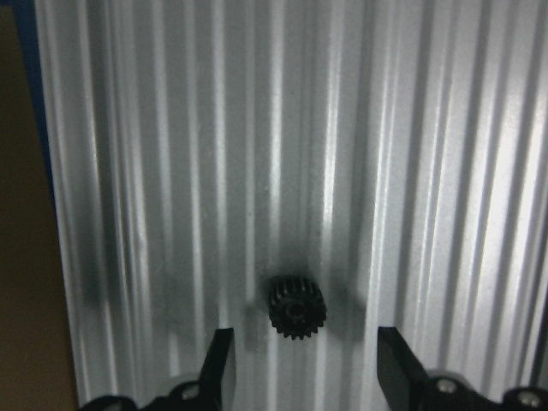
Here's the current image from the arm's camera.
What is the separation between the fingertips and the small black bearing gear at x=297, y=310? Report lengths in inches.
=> 0.8 in
